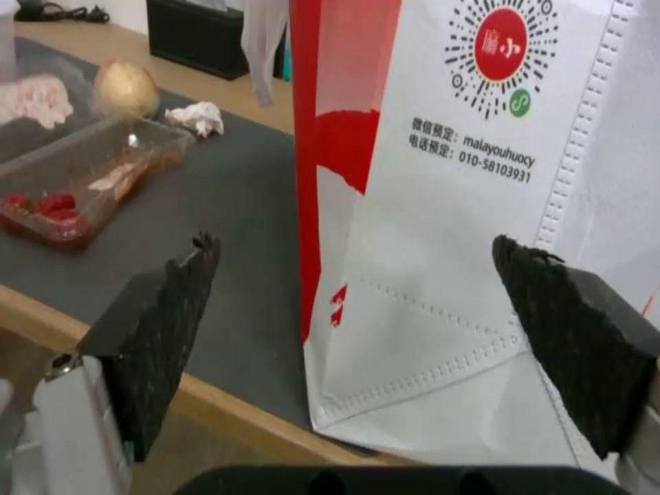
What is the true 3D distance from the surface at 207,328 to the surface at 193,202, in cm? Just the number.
15.8

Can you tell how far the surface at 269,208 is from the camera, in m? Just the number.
0.418

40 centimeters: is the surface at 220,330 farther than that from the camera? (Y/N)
N

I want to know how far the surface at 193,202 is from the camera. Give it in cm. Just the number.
39.4

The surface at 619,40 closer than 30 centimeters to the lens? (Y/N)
Y

